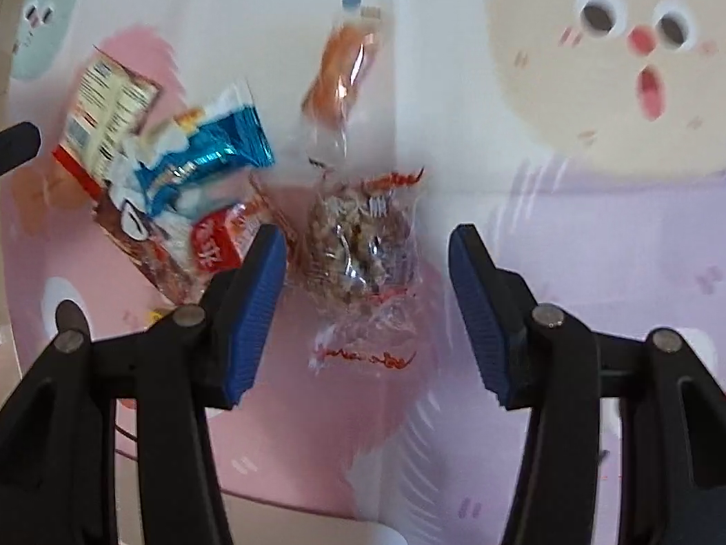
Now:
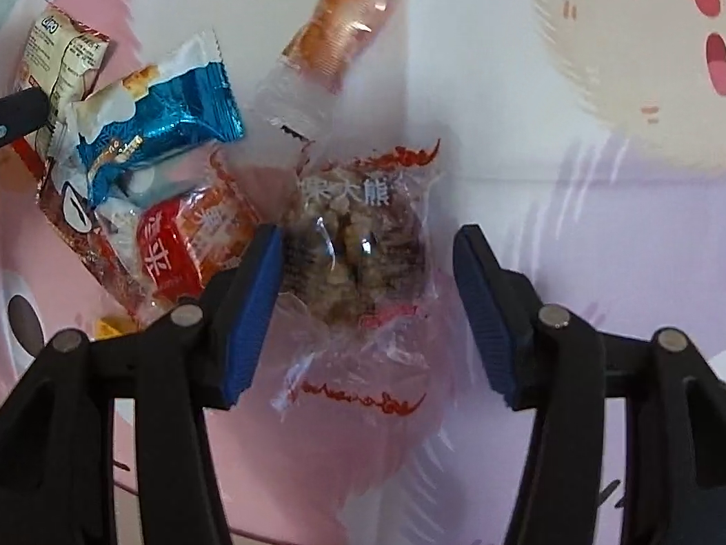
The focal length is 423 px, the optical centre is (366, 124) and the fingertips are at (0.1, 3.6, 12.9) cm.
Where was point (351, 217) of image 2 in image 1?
[361, 226]
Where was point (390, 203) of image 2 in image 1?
[388, 214]
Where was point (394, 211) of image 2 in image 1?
[390, 220]
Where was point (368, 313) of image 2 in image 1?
[374, 294]
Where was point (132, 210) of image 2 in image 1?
[182, 220]
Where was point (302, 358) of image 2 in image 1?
[325, 329]
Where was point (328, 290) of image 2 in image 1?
[346, 278]
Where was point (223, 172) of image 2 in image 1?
[259, 190]
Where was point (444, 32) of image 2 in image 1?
[423, 79]
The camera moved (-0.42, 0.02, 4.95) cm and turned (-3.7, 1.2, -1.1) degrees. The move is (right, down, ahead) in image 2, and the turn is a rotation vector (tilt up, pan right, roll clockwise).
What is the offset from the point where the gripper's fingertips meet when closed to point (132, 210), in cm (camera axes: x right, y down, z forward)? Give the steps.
Match in image 1: (182, 220)
Lens distortion: too large to triangulate
Depth ≈ 14.7 cm
Right of the camera ≈ -9.3 cm
Down from the camera ≈ 3.4 cm
From the fingertips = (right, down, depth) - fingertips = (-9.3, 3.4, 14.7) - (0.1, 3.6, 12.9) = (-9.4, -0.2, 1.8) cm
Between the fingers? no
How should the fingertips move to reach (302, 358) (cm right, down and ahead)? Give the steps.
Match in image 1: (325, 329)
Lens distortion: large, but it has little effect on this depth
With the camera's turn undone = (325, 329) rotated by (3.7, -1.2, 1.1) degrees = (314, 296)
Disparity in y = 296 - 358 = -62 px
Pixels from centre = 296 - 124 = 172 px
Depth = (focal length · move down - pixels from centre · move ahead) / disparity = (423 · 0.02 - 172 · 4.95) / (-62) = (8.46 - 851.4) / (-62) = -842.94 / (-62) = 13.6 cm
Right of the camera ≈ -2.3 cm
Down from the camera ≈ 8.5 cm
From the fingertips = (right, down, depth) - fingertips = (-2.3, 8.5, 13.6) - (0.1, 3.6, 12.9) = (-2.4, 4.9, 0.7) cm
Between the fingers? no
